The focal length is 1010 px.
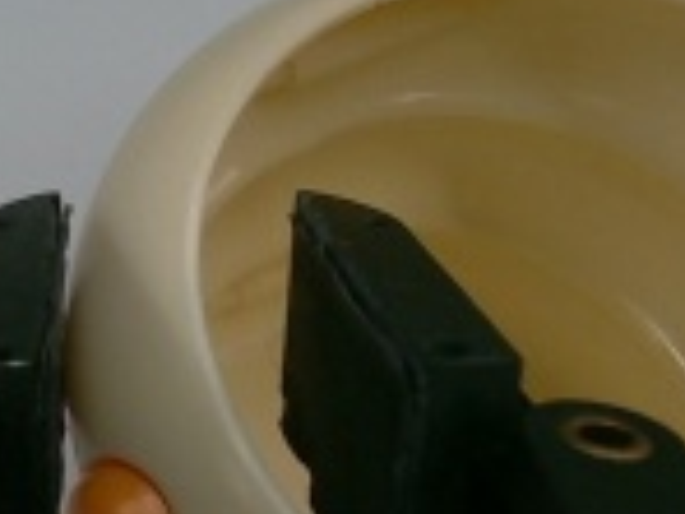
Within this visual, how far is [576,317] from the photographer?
0.17 metres

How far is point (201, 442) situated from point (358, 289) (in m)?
0.02

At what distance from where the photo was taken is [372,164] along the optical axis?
0.509ft

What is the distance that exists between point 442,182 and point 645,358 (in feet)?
0.13

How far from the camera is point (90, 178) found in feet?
0.70

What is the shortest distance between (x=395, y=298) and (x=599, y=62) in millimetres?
75

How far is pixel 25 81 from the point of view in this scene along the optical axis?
8.73 inches

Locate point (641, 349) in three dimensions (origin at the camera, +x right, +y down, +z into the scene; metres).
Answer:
(0.043, 0.014, 0.169)

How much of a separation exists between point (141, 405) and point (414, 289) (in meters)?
0.02

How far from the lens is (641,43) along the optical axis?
14.2 cm

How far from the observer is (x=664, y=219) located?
0.16 meters

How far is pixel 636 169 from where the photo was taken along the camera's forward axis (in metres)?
0.16

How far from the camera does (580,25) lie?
0.458ft

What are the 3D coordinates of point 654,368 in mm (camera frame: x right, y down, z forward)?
(45, 16, 168)

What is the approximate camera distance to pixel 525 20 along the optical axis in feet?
0.45

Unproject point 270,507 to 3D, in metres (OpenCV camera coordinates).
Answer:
(-0.006, 0.019, 0.080)
